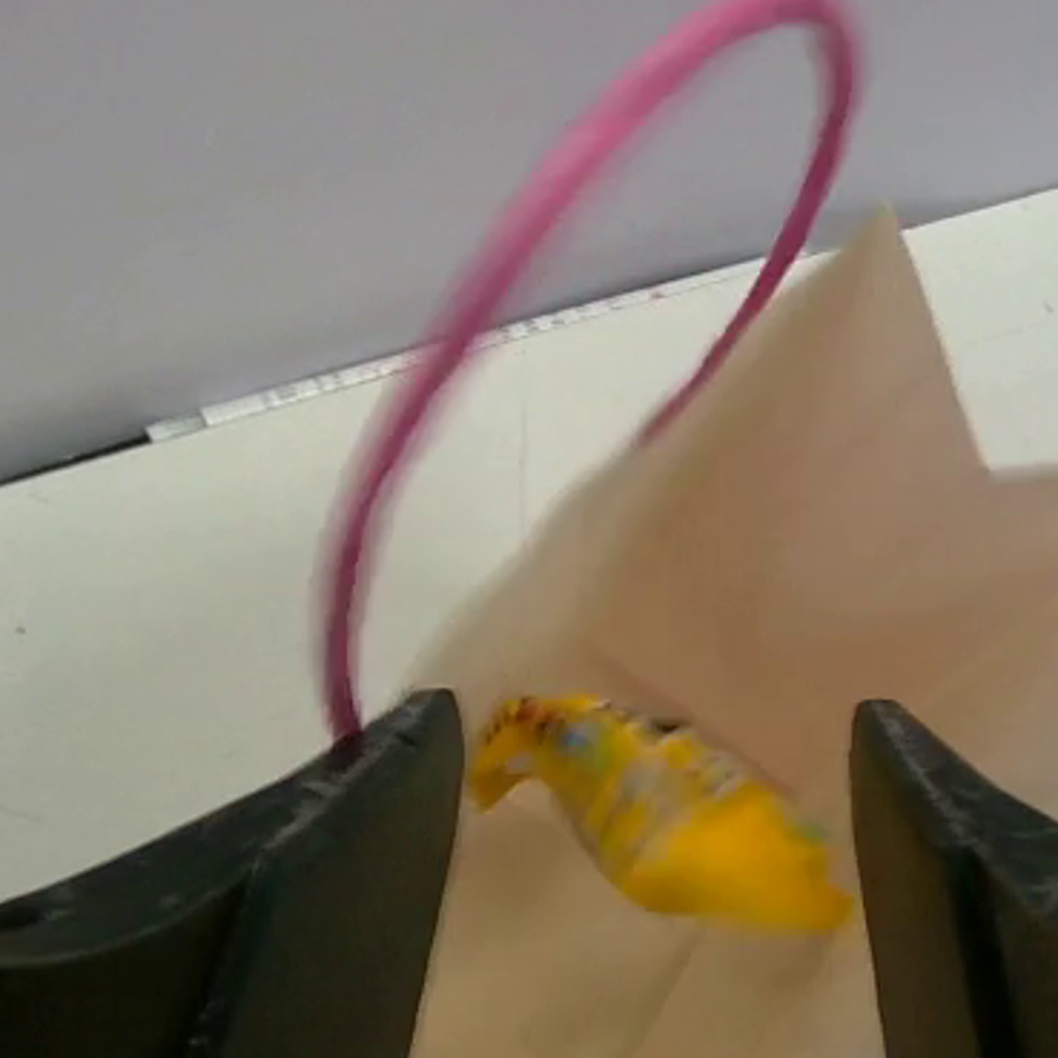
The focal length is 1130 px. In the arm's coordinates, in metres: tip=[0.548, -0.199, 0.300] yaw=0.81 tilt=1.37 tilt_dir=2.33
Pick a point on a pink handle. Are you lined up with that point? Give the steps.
Pink handle: at (572, 184)
Going straight down, the gripper lands at: (494, 1003)
Error right in the picture ≈ -0.001 m
Error up in the picture ≈ 0.297 m
Picture right, in the arm's axes = (cos(yaw), sin(yaw)) = (cos(0.81), sin(0.81)) = (0.689, 0.724)
Picture up, in the arm's axes = (-sin(yaw), cos(yaw)) = (-0.724, 0.689)
Move = error right * picture right + error up * picture up = -0.001 * (0.689, 0.724) + 0.297 * (-0.724, 0.689) = (-0.216, 0.204) m
Target = tip + move = (0.548, -0.199) + (-0.216, 0.204) = (0.332, 0.005) m
Distance to move = sqrt((-0.216)^2 + 0.204^2) = 0.297 m
Lined up (within 0.02 m)? 0.297 >= 0.02, so no
